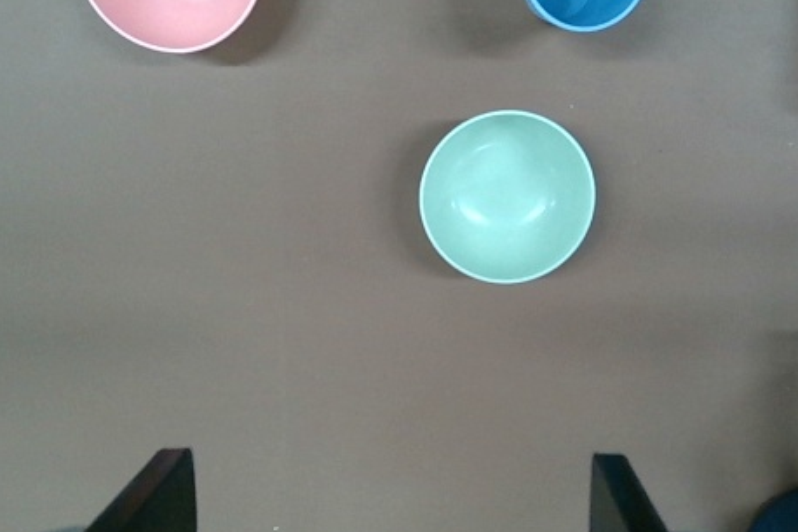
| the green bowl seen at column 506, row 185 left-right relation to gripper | Right |
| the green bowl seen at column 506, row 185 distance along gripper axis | 0.411 metres |
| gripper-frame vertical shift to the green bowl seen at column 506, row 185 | 0.043 metres up |
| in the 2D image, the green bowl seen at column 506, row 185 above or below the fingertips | Above |
